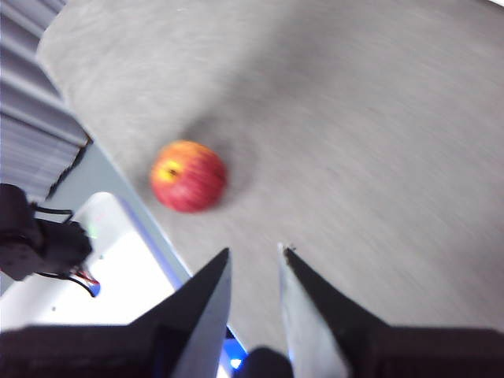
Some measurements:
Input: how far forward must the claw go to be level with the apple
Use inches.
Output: 7.8 inches
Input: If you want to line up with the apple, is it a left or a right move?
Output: left
